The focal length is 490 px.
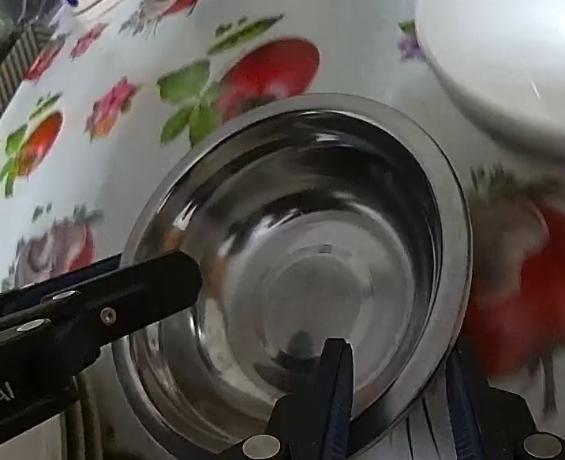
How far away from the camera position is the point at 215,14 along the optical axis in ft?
1.082

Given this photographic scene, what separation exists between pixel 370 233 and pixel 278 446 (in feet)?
0.319

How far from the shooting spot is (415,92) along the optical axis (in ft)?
0.659

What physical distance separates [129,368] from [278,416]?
8.2 cm

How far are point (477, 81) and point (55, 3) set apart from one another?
72.1cm

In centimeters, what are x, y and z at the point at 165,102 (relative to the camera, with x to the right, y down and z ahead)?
(-7.8, -8.1, 30.1)

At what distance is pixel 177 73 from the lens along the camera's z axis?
0.312 metres

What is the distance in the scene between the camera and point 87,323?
0.123 metres

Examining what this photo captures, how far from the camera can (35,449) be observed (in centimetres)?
19.4

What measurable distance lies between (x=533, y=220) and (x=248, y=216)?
4.05 inches

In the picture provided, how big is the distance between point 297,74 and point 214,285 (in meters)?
0.125

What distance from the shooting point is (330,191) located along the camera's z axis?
0.169 meters

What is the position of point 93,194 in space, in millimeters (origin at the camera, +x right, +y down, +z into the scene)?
(-123, -22, 296)

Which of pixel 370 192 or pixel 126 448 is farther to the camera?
pixel 126 448

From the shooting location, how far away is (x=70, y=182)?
0.322m

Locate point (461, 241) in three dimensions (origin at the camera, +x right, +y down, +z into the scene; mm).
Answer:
(46, 3, 119)

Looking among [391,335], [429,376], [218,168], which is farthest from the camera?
[218,168]

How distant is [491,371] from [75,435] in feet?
0.544

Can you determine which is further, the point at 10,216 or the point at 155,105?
the point at 10,216

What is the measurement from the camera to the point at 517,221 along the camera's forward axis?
152 mm

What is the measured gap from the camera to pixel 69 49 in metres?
0.476

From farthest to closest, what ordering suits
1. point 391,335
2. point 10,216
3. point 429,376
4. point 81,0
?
point 81,0, point 10,216, point 391,335, point 429,376
